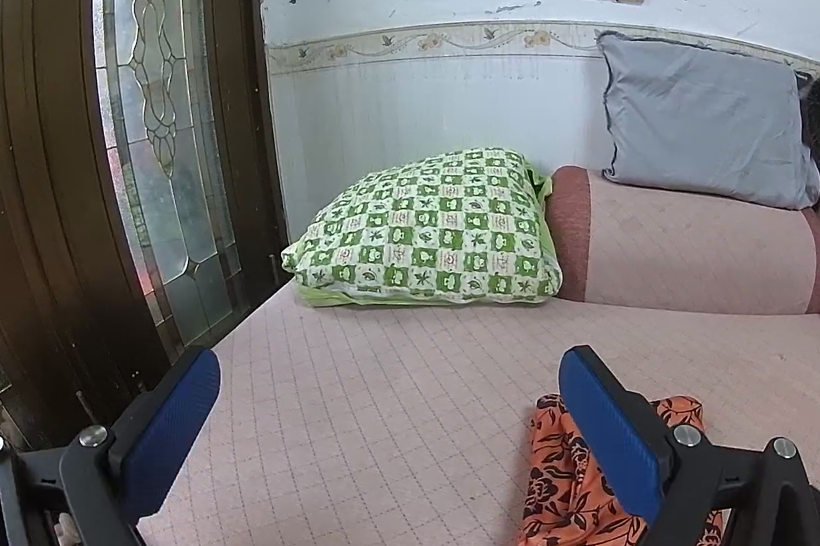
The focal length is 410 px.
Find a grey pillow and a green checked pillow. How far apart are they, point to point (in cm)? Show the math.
Grey pillow: at (705, 120), depth ≈ 73.6 cm
Green checked pillow: at (445, 228), depth ≈ 76.1 cm
Gap across the image ≈ 70.7 cm
Depth gap = 76.1 − 73.6 = 2.5 cm
Total distance = √(gap across the image² + depth gap²) = √(70.7² + 2.5²) = 70.7 cm
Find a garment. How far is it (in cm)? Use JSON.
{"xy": [579, 535], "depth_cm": 27.7}
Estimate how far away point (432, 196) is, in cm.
81.9
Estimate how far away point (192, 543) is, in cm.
32.4
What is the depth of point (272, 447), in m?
0.48
